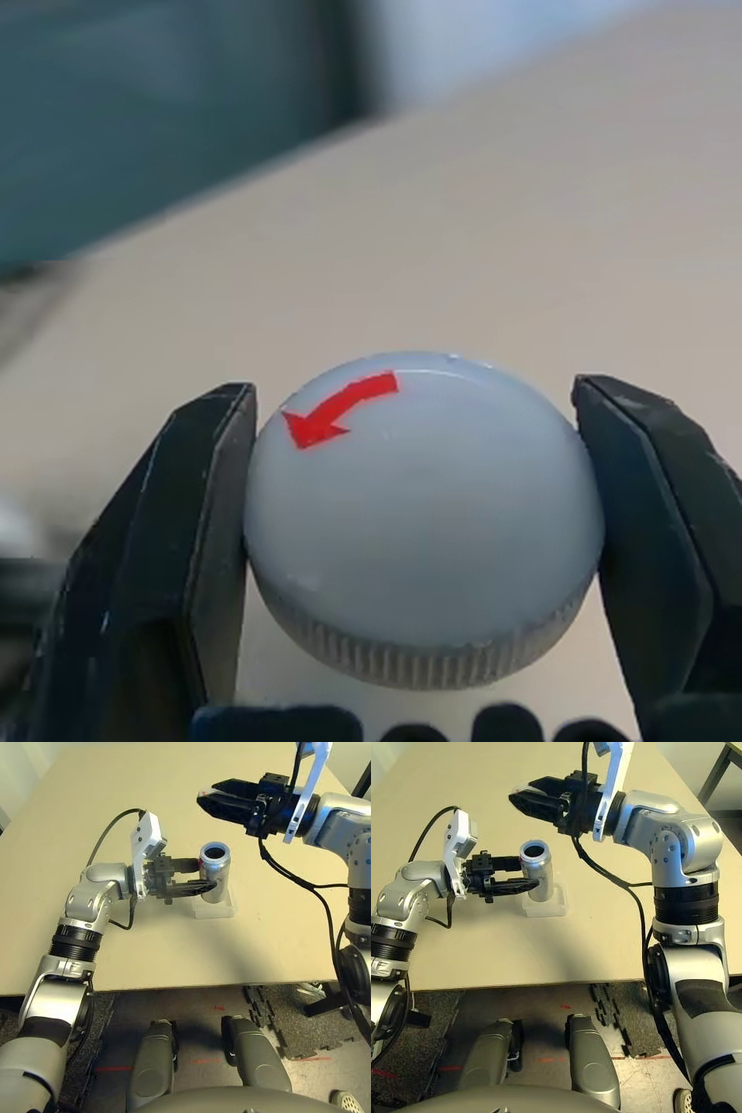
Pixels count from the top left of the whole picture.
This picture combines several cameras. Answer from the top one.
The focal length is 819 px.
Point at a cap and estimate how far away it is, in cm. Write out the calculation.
Location: (423, 517)
Opposite edges: (244, 520), (602, 520)
Apparent span = 602 − 244 = 358 px
Physical span ≈ 4.9 cm
Distance from the camera = focal length × physical span / apparent span = 819 × 4.9 / 358 = 11.2 cm
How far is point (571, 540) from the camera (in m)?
0.109
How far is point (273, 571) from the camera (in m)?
0.106
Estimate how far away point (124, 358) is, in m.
0.634
